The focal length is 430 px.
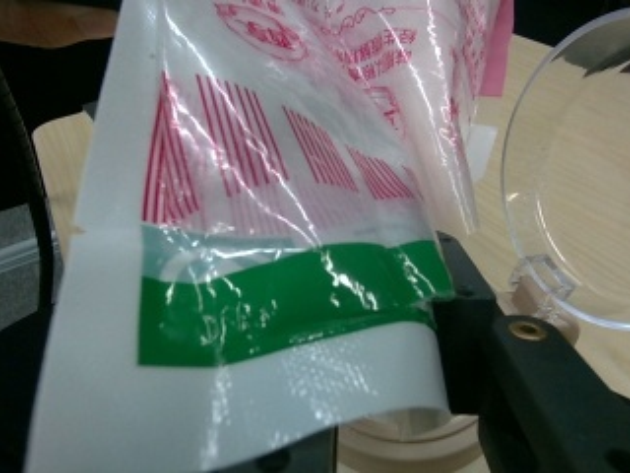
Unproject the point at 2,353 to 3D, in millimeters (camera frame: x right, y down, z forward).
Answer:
(-240, 91, 349)

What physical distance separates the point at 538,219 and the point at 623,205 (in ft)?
0.753

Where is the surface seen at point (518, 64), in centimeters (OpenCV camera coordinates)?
(25.0, -21.2, 50.4)

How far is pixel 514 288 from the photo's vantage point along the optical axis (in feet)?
0.469

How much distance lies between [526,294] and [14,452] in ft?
1.089

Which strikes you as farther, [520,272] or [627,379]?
[627,379]

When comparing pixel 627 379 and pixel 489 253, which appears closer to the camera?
pixel 627 379

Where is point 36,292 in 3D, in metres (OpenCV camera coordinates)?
(-0.719, 0.146, 1.165)

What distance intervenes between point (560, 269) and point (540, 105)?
5.2 cm

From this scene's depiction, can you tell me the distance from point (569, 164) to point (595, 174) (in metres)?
0.021

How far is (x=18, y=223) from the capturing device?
131.5 cm

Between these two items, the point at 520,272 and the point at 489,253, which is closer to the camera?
the point at 520,272

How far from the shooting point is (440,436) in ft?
0.371

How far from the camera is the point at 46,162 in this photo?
1.355 ft

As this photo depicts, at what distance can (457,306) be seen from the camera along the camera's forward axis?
7.9 cm

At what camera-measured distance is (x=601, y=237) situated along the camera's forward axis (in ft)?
0.927

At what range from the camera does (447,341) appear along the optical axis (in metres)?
0.080

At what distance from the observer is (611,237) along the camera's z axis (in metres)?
0.282

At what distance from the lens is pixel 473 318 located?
0.260 feet

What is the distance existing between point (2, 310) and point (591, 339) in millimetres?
1304

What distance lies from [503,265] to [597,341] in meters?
0.071

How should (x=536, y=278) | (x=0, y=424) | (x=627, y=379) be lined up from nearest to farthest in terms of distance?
(x=536, y=278) < (x=627, y=379) < (x=0, y=424)

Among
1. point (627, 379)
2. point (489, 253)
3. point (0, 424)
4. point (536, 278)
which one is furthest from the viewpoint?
point (0, 424)
